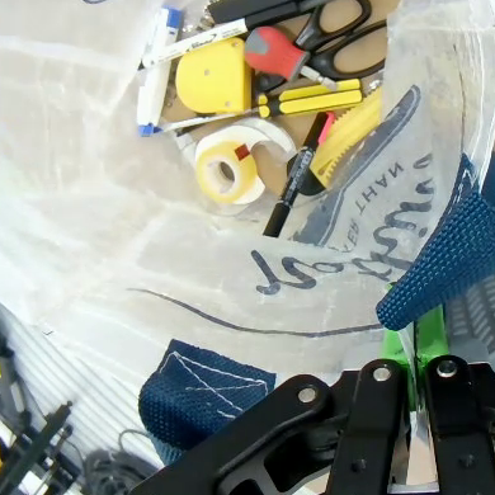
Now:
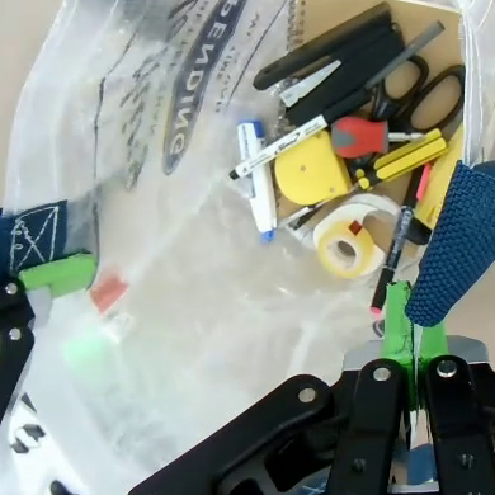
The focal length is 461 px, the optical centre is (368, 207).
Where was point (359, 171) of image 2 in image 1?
[263, 98]
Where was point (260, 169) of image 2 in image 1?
[164, 63]
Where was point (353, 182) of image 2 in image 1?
[253, 104]
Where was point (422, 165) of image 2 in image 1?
[329, 111]
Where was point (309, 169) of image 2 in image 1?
[212, 75]
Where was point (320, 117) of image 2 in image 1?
[242, 21]
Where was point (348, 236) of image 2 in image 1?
[232, 159]
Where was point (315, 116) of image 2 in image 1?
[238, 18]
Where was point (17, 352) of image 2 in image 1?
out of view
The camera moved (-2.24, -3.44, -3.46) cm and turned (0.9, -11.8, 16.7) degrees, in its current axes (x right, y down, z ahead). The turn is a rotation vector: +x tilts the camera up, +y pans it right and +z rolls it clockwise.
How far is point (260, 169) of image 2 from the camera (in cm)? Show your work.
Same point in image 1: (164, 63)
Lens distortion: too large to triangulate
Depth by eye ≈ 38.0 cm
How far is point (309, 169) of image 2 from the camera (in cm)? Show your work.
Same point in image 1: (212, 75)
Lens distortion: too large to triangulate
Depth by eye ≈ 37.0 cm
